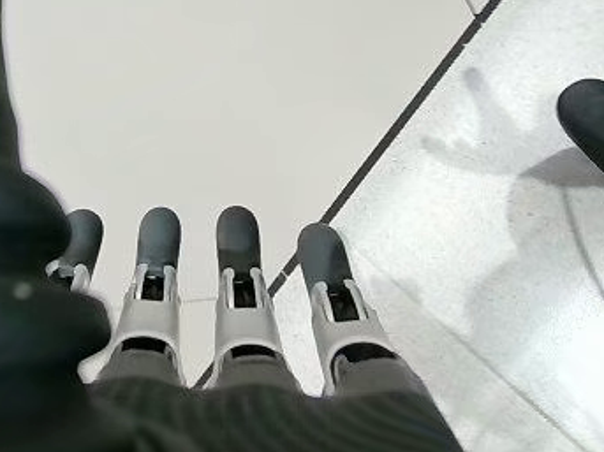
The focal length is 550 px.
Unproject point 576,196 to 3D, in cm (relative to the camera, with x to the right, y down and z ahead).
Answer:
(28.7, -4.1, 68.7)

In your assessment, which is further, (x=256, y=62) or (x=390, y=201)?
(x=390, y=201)

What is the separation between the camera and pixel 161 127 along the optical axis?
37.3cm

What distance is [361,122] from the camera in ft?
2.008

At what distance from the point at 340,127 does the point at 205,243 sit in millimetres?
185

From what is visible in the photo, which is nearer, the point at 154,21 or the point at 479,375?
the point at 154,21

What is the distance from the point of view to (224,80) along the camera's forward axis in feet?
1.274

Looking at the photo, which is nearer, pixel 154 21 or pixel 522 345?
pixel 154 21

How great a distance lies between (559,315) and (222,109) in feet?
1.512

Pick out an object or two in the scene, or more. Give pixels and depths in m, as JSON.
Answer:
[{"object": "tiled floor", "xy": [573, 308], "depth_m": 0.693}]

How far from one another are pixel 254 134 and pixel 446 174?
1.098 ft

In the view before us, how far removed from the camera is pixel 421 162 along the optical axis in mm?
739

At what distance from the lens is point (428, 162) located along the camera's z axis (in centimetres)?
73.6

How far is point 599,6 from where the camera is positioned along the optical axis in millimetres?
663

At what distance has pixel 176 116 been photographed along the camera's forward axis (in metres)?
0.377

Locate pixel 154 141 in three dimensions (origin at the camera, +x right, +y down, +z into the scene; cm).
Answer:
(-10.3, -5.8, 37.7)

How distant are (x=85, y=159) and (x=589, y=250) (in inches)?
21.88

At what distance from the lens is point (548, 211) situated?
69.7 cm
